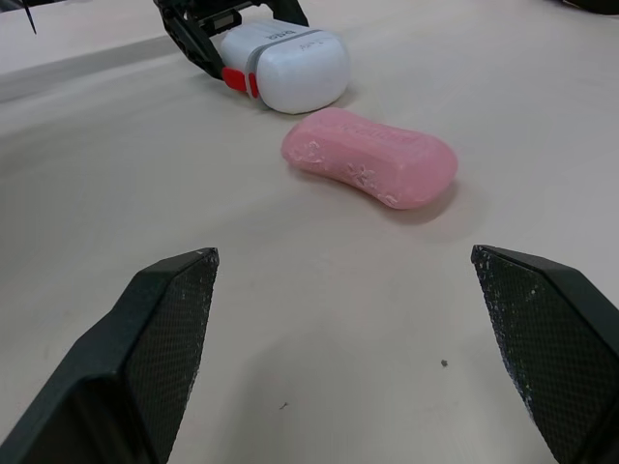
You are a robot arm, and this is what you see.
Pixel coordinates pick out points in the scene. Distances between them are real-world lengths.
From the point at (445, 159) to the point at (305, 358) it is 10.2 centimetres.
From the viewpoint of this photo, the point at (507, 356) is 8.6 centimetres away.
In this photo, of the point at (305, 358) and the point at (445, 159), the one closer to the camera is the point at (305, 358).
